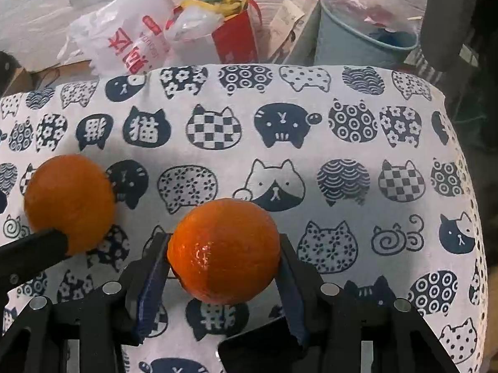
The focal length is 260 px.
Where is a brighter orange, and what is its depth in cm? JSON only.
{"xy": [222, 253], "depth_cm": 8.8}
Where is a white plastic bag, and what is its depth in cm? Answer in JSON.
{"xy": [123, 40], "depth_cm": 52.1}
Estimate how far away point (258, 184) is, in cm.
17.4
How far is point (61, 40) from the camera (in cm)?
66.3
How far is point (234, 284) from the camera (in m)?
0.09
